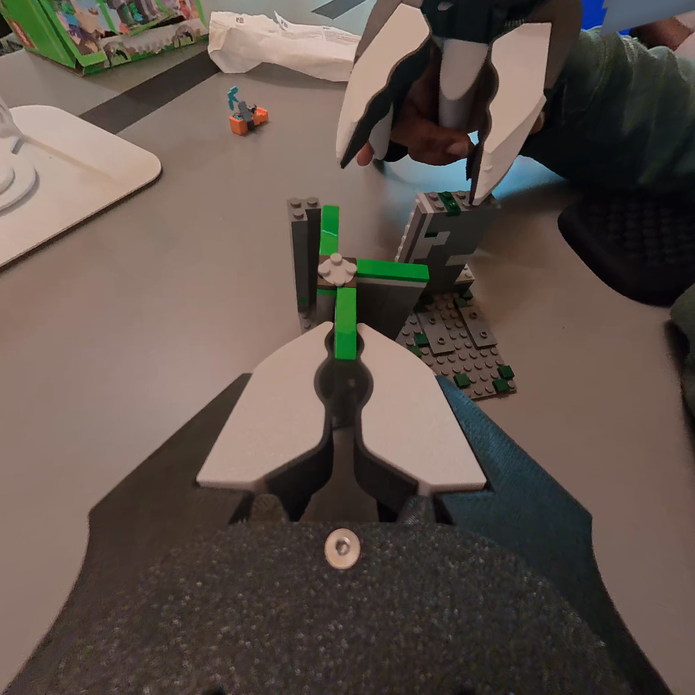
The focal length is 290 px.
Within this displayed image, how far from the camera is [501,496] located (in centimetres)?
6.1

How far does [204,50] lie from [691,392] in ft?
2.057

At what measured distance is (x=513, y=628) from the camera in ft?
0.135

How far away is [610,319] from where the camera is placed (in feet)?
0.758

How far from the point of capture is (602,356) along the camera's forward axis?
21.3 cm

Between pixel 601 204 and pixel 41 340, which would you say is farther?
pixel 601 204

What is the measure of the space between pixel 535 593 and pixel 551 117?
33.4cm

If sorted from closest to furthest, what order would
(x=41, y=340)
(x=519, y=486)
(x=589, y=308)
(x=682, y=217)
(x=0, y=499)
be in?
(x=519, y=486)
(x=0, y=499)
(x=41, y=340)
(x=589, y=308)
(x=682, y=217)

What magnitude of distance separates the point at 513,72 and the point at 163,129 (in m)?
0.311

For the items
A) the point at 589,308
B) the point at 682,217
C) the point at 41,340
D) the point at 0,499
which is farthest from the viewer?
the point at 682,217

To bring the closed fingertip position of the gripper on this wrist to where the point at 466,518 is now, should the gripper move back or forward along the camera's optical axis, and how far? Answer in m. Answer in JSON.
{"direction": "back", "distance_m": 0.086}

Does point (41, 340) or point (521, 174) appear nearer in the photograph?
point (41, 340)

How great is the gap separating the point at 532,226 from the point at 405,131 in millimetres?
155

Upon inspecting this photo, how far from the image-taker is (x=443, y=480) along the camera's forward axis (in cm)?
6.4

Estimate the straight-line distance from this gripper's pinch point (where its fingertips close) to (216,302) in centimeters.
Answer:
10.4

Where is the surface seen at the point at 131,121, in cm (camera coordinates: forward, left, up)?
(28.8, 21.3, 22.4)

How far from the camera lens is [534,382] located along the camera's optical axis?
0.195 meters

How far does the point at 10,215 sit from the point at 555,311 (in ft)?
1.339

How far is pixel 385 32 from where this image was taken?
6.34 inches

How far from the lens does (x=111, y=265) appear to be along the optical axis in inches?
7.93

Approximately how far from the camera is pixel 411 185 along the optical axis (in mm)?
290

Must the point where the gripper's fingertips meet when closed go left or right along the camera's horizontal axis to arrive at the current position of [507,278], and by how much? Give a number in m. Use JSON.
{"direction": "right", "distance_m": 0.134}

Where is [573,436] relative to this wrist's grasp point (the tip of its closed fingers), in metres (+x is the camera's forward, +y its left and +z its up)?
(0.036, -0.140, -0.064)

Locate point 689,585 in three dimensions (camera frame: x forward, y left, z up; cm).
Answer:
(14.7, -17.3, -12.0)

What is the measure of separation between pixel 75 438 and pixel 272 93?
16.04 inches

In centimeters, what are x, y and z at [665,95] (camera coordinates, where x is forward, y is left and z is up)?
(23.3, -25.4, 20.1)

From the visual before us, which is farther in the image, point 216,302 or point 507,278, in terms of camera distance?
point 507,278
